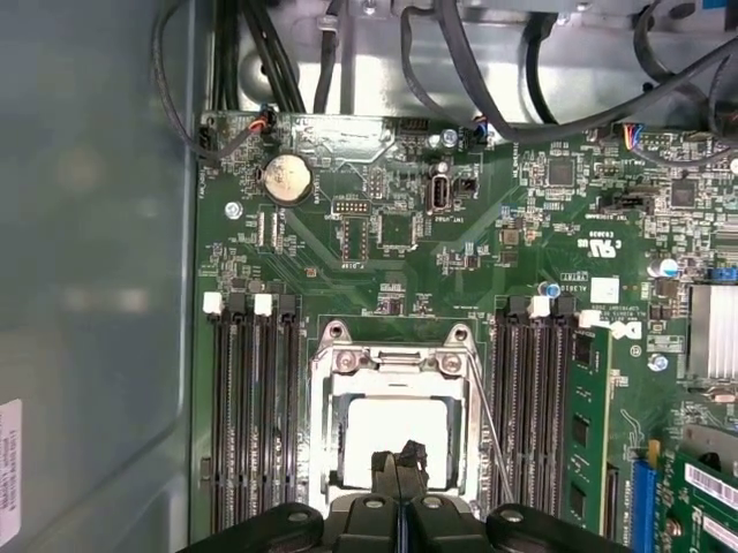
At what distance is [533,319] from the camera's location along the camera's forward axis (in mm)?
201

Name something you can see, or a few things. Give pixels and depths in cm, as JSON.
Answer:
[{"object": "cpu", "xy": [392, 419], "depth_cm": 19.9}, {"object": "metal-framed socket", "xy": [329, 396], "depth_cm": 20.0}, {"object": "case wall", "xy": [93, 288], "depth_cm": 12.8}, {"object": "green memory stick", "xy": [586, 426], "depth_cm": 18.9}]

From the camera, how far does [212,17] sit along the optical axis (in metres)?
0.216

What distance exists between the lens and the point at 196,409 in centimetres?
20.3

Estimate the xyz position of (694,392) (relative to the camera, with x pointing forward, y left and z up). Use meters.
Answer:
(0.213, -0.154, -0.052)

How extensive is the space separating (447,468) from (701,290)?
0.141 metres

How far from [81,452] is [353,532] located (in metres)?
0.080

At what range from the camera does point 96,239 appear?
129 mm

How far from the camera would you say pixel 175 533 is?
0.199 m

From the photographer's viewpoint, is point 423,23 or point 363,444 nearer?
point 363,444

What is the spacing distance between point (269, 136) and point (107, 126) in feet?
0.262

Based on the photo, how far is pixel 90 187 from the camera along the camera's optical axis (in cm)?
12.4

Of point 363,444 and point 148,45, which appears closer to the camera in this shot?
point 148,45

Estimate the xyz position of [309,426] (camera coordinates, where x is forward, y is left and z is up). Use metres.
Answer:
(0.204, 0.026, -0.064)

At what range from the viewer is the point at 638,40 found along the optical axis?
7.75 inches

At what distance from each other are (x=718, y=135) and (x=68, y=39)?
0.834ft

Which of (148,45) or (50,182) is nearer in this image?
(50,182)

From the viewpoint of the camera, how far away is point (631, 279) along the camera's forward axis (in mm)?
211
